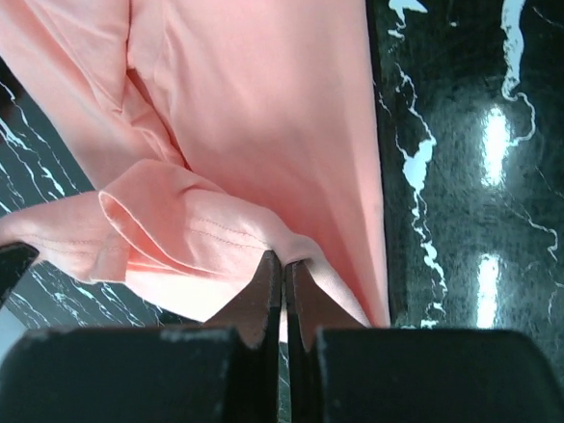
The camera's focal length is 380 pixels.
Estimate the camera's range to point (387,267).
about 22.5 centimetres
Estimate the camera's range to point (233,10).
about 16.3 centimetres
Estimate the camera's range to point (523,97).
about 13.9 centimetres
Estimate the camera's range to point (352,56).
about 15.6 centimetres
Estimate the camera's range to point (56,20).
about 18.3 centimetres
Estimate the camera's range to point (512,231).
about 17.5 centimetres
